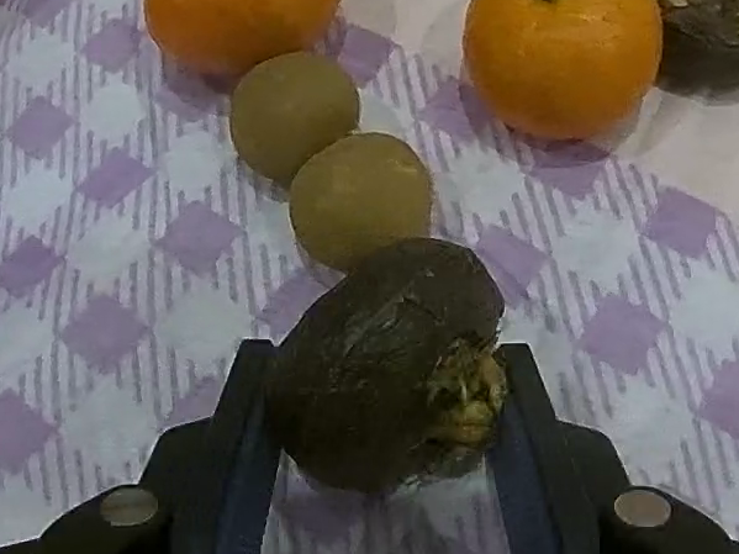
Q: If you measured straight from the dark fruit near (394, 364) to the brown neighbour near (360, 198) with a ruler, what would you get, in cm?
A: Roughly 3.7 centimetres.
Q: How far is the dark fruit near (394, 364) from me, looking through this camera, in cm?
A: Roughly 9.7 centimetres.
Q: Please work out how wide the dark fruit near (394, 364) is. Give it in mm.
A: Roughly 32 millimetres.
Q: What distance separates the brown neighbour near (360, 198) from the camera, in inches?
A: Roughly 5.0 inches.
